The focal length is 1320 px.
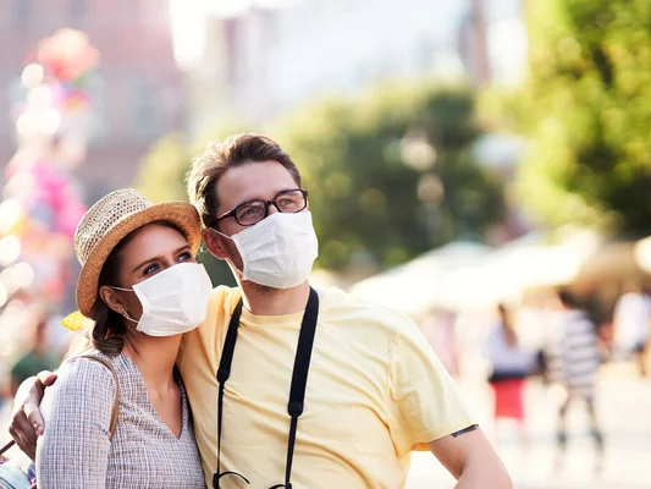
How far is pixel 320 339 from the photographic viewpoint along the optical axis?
421 centimetres

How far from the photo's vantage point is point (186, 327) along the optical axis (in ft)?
14.6

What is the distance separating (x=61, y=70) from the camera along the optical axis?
20568 mm

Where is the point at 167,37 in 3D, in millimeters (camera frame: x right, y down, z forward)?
(-8000, -10511, 67261)

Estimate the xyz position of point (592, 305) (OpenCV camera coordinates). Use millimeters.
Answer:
(7018, 1586, 34740)

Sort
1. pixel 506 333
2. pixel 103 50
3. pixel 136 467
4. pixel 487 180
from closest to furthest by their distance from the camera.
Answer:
pixel 136 467
pixel 506 333
pixel 487 180
pixel 103 50

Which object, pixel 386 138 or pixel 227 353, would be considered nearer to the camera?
pixel 227 353

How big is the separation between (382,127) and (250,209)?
1784 inches

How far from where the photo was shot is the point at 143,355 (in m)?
4.40

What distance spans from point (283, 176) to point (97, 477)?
1.17 m

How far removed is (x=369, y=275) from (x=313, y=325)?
49221 mm

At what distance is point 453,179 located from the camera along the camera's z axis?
48.1 meters

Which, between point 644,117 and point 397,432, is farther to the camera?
point 644,117

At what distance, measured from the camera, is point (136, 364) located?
4321mm

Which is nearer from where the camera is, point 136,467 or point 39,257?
point 136,467

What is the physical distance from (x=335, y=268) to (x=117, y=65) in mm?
21401

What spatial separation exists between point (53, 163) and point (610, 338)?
1647 centimetres

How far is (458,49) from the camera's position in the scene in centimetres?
5274

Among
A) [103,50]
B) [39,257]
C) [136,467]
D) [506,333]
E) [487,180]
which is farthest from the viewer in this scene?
[103,50]

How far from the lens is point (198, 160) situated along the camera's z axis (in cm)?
462

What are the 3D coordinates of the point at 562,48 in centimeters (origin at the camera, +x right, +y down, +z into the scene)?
(520, -431, 2909)

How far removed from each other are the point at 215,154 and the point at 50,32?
213 feet

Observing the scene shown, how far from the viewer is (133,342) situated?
4.44m
